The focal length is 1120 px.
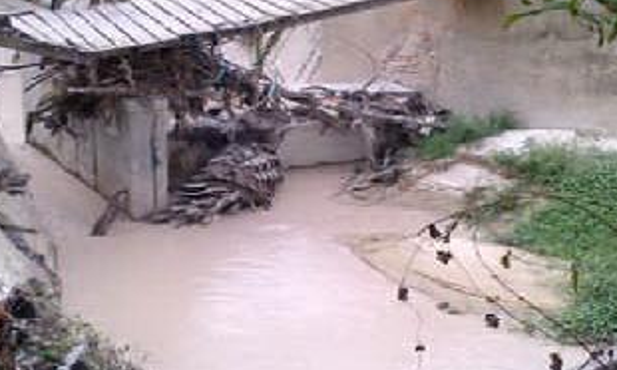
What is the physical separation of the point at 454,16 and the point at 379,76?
1394mm

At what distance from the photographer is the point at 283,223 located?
1210 centimetres

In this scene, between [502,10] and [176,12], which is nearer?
[176,12]

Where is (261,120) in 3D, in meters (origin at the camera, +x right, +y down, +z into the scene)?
(-0.55, -0.76, 13.20)

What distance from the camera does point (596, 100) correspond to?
1266 cm

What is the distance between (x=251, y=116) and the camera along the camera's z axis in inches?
517

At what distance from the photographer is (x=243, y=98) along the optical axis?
12.6 m

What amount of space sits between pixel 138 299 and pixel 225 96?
2928 millimetres

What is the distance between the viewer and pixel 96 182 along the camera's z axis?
12.5 meters

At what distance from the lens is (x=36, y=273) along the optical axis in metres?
8.56

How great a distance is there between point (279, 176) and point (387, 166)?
130 centimetres

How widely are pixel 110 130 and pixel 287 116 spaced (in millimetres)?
2290

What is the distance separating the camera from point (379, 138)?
1364 centimetres

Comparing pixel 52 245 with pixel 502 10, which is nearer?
pixel 52 245

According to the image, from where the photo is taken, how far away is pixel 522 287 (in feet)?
32.0

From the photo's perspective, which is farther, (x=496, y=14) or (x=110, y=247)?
(x=496, y=14)

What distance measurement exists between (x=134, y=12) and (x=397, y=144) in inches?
155

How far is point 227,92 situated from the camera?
39.5 ft

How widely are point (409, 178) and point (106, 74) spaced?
379 cm

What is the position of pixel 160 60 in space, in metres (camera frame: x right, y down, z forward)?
(-1.49, -1.25, 11.19)

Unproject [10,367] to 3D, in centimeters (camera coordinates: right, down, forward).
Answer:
(-120, 73, 447)
